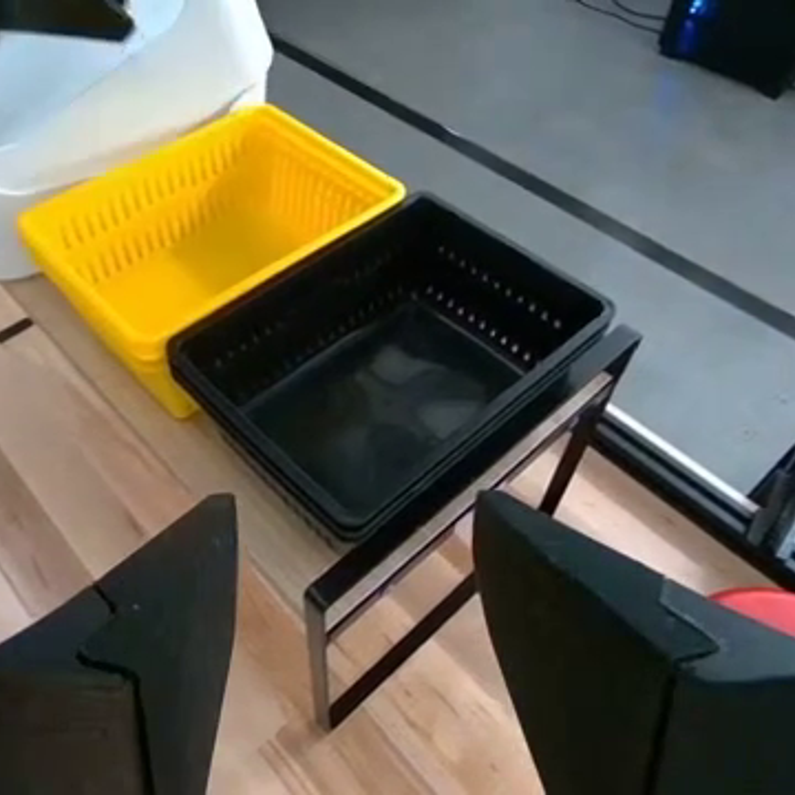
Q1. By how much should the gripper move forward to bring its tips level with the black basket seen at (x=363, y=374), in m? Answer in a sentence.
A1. Counting only the direction the gripper points, the black basket seen at (x=363, y=374) is ahead of the jaw tips by 0.226 metres.

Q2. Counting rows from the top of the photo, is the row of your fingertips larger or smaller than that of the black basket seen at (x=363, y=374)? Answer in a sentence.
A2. The row number is larger for the fingertips.

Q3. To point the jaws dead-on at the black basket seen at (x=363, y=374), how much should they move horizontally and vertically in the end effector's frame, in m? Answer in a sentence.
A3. The sideways and vertical offset from the gripper's axis to the black basket seen at (x=363, y=374) is 0.019 metres right and 0.051 metres down.

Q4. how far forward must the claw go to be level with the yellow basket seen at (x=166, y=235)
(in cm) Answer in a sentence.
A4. Along the gripper's pointing direction, the yellow basket seen at (x=166, y=235) lies ahead of the fingertips by 29.9 centimetres.

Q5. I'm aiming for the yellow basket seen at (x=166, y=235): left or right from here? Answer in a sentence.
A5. The lateral correction needed for the yellow basket seen at (x=166, y=235) is to the left.

